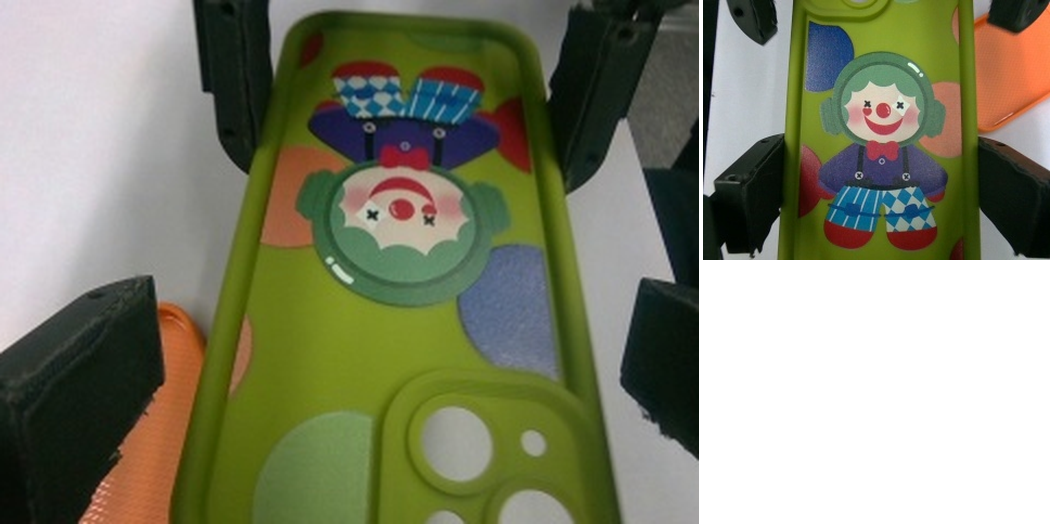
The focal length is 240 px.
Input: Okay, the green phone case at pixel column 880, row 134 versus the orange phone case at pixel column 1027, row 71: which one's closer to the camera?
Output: the green phone case
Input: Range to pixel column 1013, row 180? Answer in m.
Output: 0.065 meters
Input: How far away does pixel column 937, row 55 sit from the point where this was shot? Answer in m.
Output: 0.083 meters
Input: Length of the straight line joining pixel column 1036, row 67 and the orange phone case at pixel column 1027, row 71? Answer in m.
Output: 0.007 meters
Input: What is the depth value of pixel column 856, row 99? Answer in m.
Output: 0.078 meters
